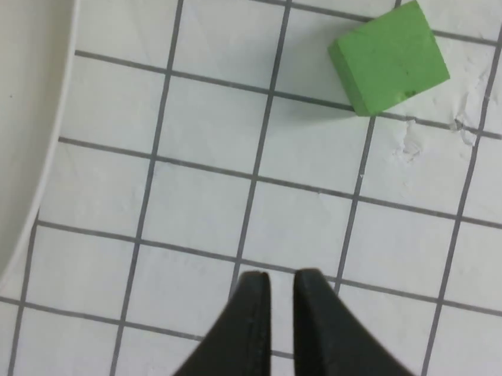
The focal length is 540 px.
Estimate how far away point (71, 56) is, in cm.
23.2
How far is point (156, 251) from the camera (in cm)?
25.4
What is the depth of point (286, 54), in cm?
24.7
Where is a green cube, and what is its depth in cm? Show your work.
Location: (385, 56)
Edge pixels: (369, 22), (406, 98)
Span in the image = sqrt((406 - 369)^2 + (98 - 22)^2) = 85 px
True span: about 3.3 cm
Distance from the camera = focal length * true span / span in the image = 540 * 3.3 / 85 = 21.0 cm
